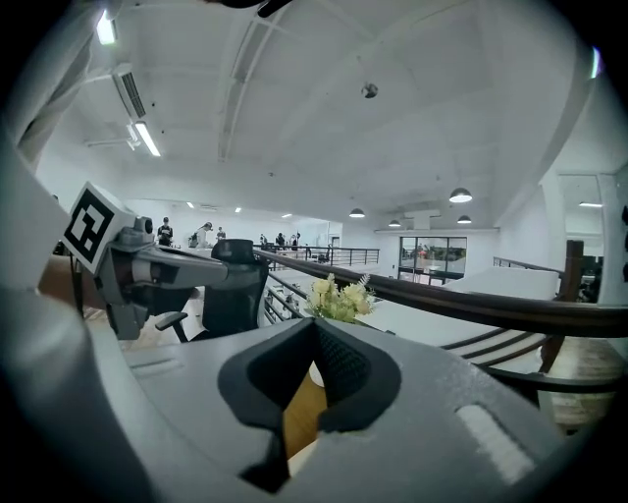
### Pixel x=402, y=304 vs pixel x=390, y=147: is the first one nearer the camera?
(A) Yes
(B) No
(A)

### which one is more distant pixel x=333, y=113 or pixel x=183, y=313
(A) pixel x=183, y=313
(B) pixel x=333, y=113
(B)

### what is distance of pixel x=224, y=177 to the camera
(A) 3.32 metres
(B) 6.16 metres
(A)

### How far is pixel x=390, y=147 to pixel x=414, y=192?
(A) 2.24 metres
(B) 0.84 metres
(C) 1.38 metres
(A)

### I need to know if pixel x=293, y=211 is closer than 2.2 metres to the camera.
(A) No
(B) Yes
(A)

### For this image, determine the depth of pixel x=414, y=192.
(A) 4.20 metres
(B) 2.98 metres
(A)

